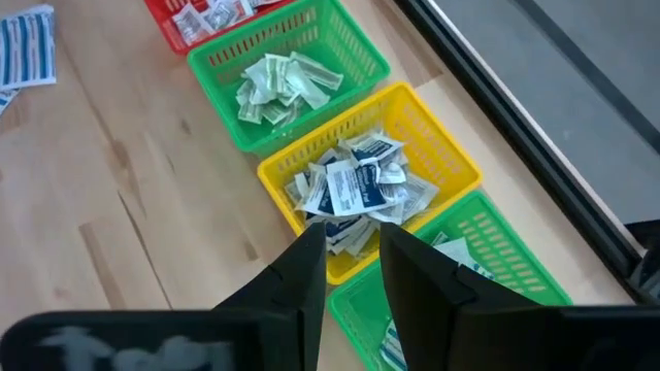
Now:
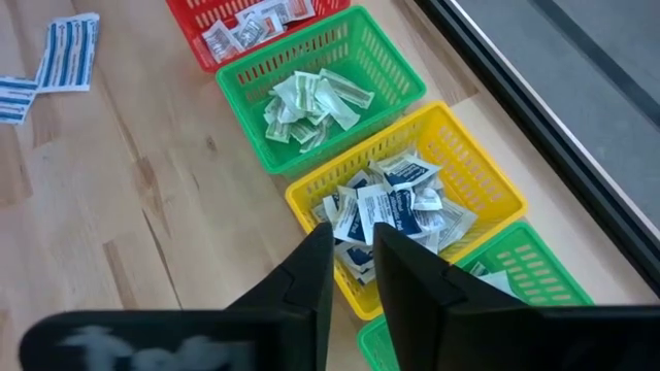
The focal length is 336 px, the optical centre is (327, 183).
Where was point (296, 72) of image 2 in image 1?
[267, 55]
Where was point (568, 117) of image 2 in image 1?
[537, 103]
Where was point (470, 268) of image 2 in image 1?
[433, 237]
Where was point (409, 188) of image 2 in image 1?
[375, 162]
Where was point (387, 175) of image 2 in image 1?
[354, 151]
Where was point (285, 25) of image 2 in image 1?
[255, 8]
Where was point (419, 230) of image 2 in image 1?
[384, 201]
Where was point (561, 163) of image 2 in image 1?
[516, 139]
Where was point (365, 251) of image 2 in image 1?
[335, 224]
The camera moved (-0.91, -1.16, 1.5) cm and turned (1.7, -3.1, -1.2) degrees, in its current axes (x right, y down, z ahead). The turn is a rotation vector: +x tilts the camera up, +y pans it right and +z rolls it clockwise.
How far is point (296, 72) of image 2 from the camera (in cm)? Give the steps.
In image 1: (267, 55)
Lens distortion: small
With the camera's turn undone = (267, 55) rotated by (-1.7, 3.1, 1.2) degrees = (289, 66)
Disparity in x = 289 - 296 = -7 px, too small to triangulate
Depth ~ 32.3 cm
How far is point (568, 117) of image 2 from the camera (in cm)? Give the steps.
In image 1: (537, 103)
Lens distortion: small
With the camera's turn undone = (537, 103) rotated by (-1.7, 3.1, 1.2) degrees = (563, 115)
Disparity in x = 563 - 568 = -5 px, too small to triangulate
Depth ~ 129.5 cm
